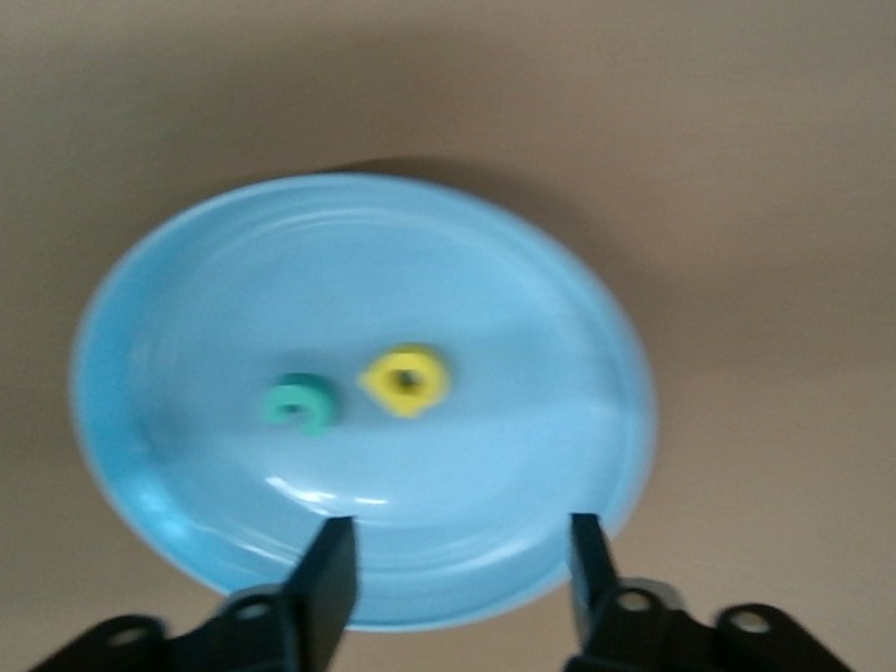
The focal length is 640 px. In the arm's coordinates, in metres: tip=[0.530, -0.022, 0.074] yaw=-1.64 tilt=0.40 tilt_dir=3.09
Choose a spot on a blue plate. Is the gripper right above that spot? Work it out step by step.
Blue plate: at (308, 275)
Spot straight below the gripper: (472, 381)
Error right in the image ≈ -0.052 m
Error up in the image ≈ 0.043 m
Image right, in the arm's axes = (cos(yaw), sin(yaw)) = (cos(-1.64), sin(-1.64)) = (-0.069, -0.998)
Image up, in the arm's axes = (-sin(yaw), cos(yaw)) = (0.998, -0.069)
Move = error right × image right + error up × image up = -0.052 × (-0.069, -0.998) + 0.043 × (0.998, -0.069) = (0.047, 0.049) m
New position = tip + move = (0.530, -0.022) + (0.047, 0.049) = (0.577, 0.027) m
Length of the move = √(0.047² + 0.049²) = 0.068 m
Lined up (within 0.02 m)? 0.068 ≥ 0.02, so no
